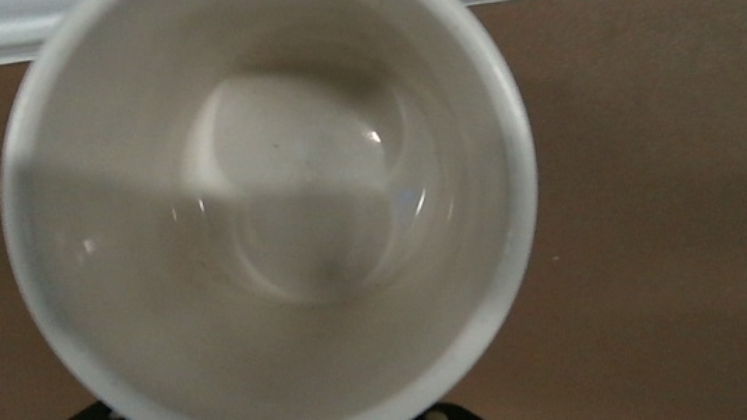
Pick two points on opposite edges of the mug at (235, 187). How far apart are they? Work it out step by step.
Physical span ≈ 9.6 cm
Edges: (1, 170), (535, 210)
Span in pixels = √((535 - 1)² + (210 - 170)²) = 535 px
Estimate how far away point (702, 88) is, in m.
0.214
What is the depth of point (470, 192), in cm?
13.0
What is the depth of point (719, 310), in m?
0.218
